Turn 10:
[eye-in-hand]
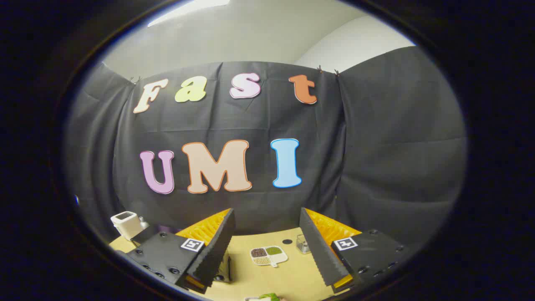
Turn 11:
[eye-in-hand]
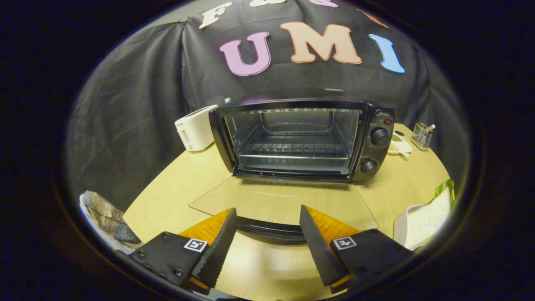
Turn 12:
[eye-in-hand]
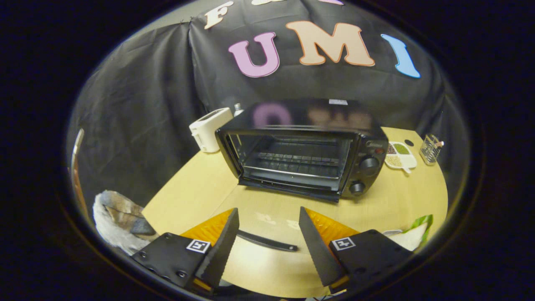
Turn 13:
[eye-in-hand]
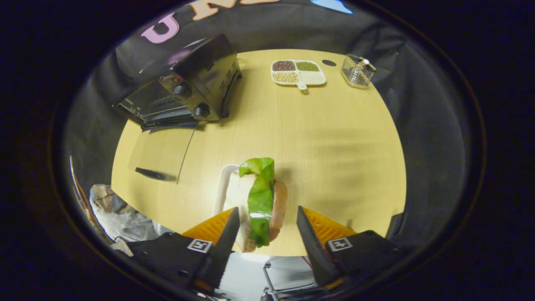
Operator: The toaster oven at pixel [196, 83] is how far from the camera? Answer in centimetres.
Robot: 19.0
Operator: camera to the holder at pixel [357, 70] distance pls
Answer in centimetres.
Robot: 26.5
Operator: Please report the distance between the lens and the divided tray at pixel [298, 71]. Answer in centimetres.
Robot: 34.1
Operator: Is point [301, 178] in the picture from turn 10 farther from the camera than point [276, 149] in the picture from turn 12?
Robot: yep
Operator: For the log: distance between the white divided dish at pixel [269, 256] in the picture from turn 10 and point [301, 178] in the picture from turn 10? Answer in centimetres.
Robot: 53.3
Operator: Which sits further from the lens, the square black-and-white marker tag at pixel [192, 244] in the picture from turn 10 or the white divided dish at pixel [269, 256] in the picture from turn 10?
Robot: white divided dish
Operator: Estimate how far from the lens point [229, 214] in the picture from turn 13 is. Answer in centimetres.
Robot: 12.4
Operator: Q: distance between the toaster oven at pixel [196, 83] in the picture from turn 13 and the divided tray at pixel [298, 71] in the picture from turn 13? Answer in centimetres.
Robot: 30.5
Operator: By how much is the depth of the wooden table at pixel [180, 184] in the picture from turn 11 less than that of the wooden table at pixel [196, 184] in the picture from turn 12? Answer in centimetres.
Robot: 8.9
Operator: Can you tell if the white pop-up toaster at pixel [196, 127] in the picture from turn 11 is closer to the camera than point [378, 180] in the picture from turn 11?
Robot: nope
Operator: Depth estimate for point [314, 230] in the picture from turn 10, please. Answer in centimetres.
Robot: 9.3
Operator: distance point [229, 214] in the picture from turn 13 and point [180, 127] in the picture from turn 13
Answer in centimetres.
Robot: 34.3
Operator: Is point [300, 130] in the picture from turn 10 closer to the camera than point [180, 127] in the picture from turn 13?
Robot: nope
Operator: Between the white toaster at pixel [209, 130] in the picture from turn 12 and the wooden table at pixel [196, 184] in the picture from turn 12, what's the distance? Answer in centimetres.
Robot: 25.5
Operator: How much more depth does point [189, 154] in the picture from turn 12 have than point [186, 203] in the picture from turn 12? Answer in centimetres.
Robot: 41.8
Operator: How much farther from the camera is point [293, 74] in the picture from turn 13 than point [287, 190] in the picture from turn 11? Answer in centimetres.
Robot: 5.6
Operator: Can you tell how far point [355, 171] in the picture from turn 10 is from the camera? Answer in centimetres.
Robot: 74.8
